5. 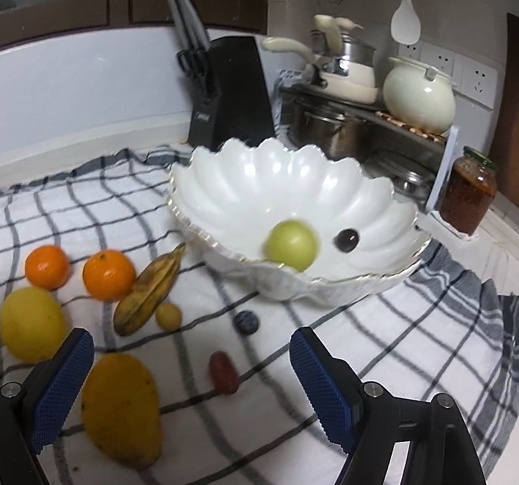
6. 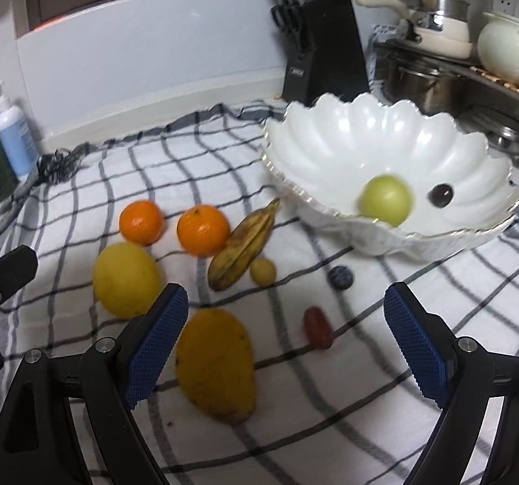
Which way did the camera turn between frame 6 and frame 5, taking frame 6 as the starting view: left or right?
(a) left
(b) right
b
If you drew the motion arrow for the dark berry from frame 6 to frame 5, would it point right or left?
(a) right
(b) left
b
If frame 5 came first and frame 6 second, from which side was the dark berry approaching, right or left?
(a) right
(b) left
b
